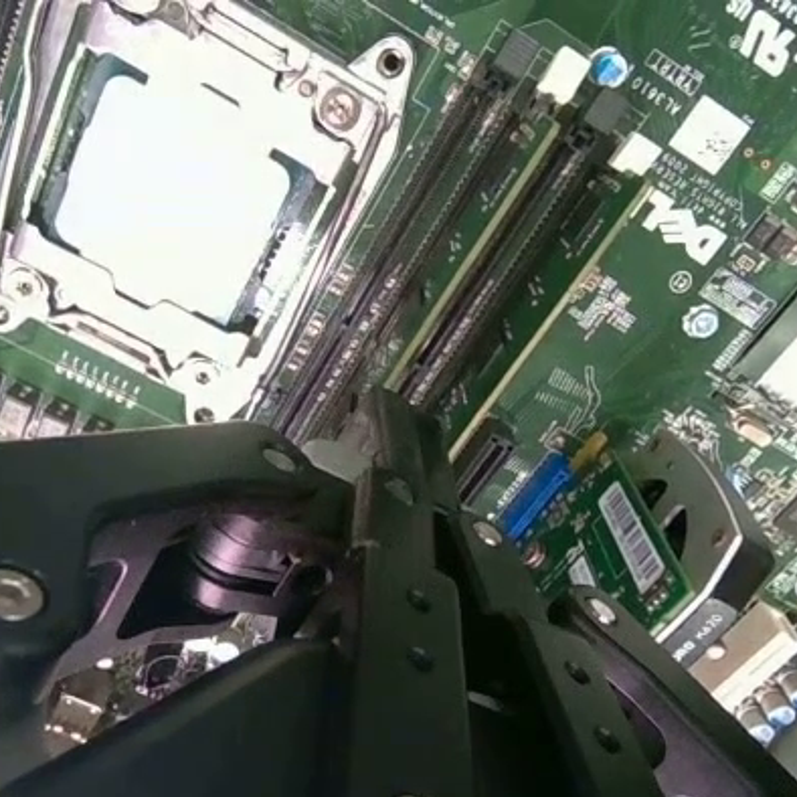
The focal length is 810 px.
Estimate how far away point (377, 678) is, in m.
0.080
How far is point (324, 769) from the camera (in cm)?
7.2
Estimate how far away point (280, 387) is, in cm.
20.3
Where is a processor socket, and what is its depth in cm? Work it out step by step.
Pixel: (201, 160)
Edges: (13, 163), (344, 240)
Apparent size = sqrt((344 - 13)^2 + (240 - 163)^2) = 340 px
True size ≈ 7.5 cm
Depth = focal length * true size / apparent size = 810 * 7.5 / 340 = 17.9 cm
